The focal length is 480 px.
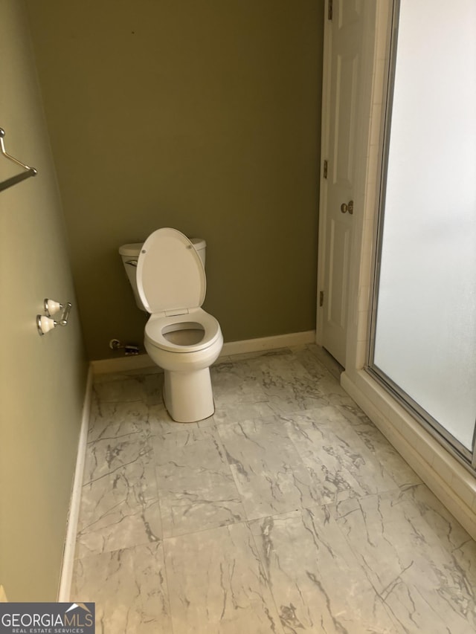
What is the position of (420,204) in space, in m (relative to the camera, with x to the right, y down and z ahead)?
(0.77, -0.47, 2.04)

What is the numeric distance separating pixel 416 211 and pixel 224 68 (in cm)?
128

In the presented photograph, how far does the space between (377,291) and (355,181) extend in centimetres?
54

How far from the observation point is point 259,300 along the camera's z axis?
9.98ft

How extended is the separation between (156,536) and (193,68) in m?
2.21

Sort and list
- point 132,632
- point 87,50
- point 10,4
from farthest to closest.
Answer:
point 87,50, point 10,4, point 132,632

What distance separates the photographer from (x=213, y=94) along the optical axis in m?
2.57

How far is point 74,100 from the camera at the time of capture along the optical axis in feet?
7.96

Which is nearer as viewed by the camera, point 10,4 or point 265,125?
point 10,4

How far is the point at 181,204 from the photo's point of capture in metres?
2.72

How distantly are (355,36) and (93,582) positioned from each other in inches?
97.5

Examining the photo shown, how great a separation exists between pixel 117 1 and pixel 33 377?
1.91 m

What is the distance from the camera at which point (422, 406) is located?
2098mm

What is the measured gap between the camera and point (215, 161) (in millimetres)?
2689

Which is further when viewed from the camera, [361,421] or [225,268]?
[225,268]

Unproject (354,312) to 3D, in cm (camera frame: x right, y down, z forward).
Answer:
(58, -2, 243)

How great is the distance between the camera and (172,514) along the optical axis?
1879 mm

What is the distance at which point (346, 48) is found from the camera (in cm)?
234

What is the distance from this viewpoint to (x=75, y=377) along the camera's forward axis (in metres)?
2.32

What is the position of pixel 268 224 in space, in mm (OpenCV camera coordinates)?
(183, -548, 2883)

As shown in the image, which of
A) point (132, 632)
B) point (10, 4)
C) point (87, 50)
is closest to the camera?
point (132, 632)

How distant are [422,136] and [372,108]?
26 centimetres

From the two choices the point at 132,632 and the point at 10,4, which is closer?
the point at 132,632
